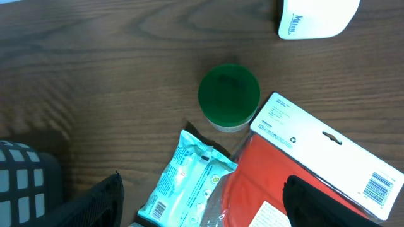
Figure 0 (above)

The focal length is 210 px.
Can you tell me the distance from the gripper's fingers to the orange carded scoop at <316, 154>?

Looks like 22.0 cm.

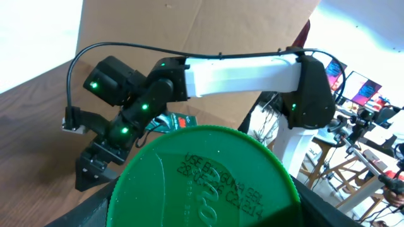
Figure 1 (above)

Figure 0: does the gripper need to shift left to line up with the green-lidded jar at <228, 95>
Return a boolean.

false

